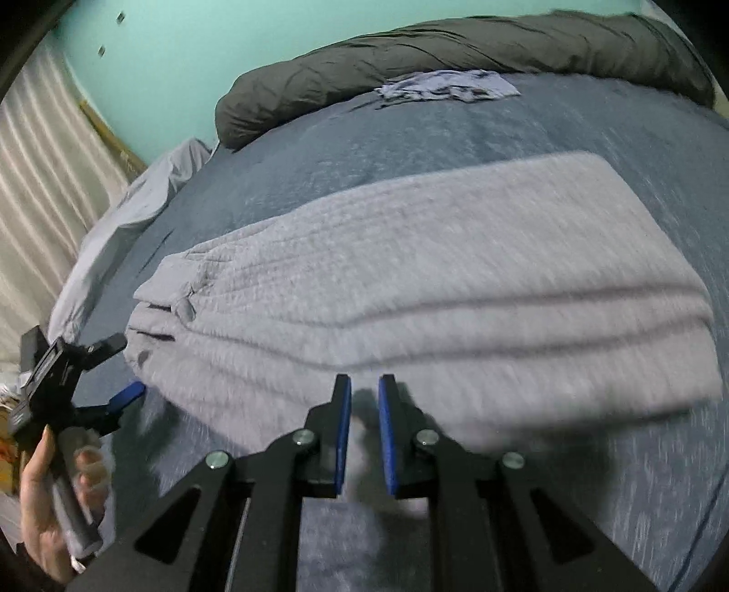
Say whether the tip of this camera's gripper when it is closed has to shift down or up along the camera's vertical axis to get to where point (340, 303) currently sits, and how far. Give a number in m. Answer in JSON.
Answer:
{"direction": "up", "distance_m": 0.045}

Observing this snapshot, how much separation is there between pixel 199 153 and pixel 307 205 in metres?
1.134

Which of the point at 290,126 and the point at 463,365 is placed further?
the point at 290,126

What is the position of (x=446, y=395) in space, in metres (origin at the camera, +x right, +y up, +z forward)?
(0.037, -0.037, 0.124)

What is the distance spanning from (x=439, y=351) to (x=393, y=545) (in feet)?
0.365

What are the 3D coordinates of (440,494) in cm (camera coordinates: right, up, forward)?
(1.8, -4.3, 5.6)

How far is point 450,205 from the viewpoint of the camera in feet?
0.625

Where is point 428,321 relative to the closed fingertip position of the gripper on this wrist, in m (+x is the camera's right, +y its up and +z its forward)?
(0.032, 0.034, 0.018)

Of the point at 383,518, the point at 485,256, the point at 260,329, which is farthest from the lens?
the point at 260,329

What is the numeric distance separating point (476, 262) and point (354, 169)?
0.867 feet

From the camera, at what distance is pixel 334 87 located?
0.584 metres

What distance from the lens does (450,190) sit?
198 mm

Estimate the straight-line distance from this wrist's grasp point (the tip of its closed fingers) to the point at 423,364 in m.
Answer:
0.031

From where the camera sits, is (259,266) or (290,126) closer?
(259,266)

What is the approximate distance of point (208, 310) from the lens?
0.223 meters

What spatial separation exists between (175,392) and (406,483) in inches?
8.68

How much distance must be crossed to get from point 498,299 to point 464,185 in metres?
0.111

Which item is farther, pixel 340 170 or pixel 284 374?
pixel 340 170

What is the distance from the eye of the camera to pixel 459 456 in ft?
0.223

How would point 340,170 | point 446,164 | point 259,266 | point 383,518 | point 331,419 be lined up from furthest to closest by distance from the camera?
point 340,170, point 446,164, point 259,266, point 383,518, point 331,419

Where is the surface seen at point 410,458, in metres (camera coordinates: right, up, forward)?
(0.013, -0.041, 0.073)

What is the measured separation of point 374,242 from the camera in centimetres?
19.9

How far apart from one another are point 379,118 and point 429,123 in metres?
0.129

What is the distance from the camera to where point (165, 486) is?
0.588ft

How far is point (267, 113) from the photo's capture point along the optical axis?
0.664 meters

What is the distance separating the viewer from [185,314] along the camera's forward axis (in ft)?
0.726

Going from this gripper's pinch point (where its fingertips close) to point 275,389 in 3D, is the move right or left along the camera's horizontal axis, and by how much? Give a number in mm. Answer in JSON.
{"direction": "left", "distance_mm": 58}
